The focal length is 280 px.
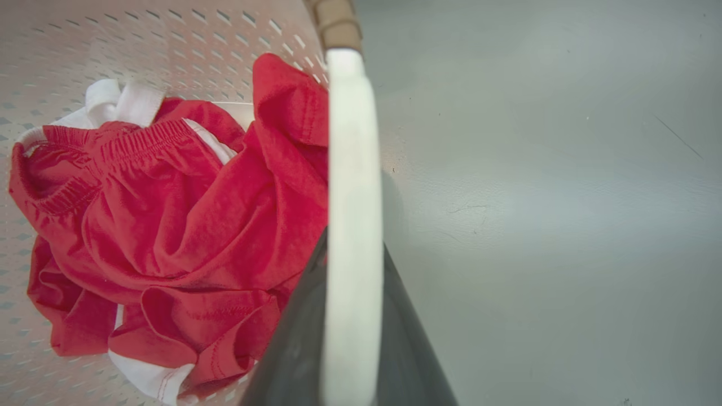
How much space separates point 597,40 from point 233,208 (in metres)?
0.264

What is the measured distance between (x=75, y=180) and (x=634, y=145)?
14.41 inches

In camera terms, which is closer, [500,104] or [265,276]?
[265,276]

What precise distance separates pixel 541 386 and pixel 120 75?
0.358 m

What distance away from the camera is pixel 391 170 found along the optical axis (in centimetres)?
20.9

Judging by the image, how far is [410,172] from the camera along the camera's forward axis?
0.207m

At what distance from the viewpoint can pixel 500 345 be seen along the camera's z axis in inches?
7.92

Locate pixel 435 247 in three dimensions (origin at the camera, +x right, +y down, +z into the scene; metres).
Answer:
(0.054, 0.017, 0.206)

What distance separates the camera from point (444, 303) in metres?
0.207

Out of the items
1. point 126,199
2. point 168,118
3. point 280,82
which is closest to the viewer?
point 280,82

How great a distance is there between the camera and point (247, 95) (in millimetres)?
179

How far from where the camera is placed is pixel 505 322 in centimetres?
20.0

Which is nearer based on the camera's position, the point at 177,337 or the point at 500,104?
the point at 177,337

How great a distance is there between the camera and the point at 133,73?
171 mm

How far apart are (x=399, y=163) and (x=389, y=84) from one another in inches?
2.33

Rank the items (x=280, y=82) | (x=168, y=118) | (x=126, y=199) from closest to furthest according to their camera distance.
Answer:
1. (x=280, y=82)
2. (x=126, y=199)
3. (x=168, y=118)

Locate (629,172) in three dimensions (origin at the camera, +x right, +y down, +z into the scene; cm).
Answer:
(18.3, -3.6, 18.4)

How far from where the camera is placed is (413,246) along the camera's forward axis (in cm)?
20.9

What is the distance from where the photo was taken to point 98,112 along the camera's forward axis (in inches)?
7.07

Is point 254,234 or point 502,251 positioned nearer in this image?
point 254,234

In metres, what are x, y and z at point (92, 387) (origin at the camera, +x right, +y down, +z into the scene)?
(-0.173, 0.106, 0.169)

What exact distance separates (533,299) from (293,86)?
0.206 meters

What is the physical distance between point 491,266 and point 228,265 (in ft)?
0.571
